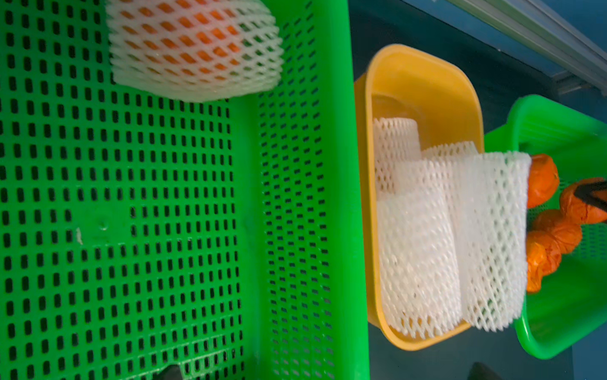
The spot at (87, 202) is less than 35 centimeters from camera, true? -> yes
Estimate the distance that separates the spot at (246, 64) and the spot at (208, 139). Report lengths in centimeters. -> 6.8 centimeters
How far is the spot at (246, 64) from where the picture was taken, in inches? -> 7.0 inches
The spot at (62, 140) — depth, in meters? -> 0.185 meters
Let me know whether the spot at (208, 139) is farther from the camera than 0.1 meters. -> yes
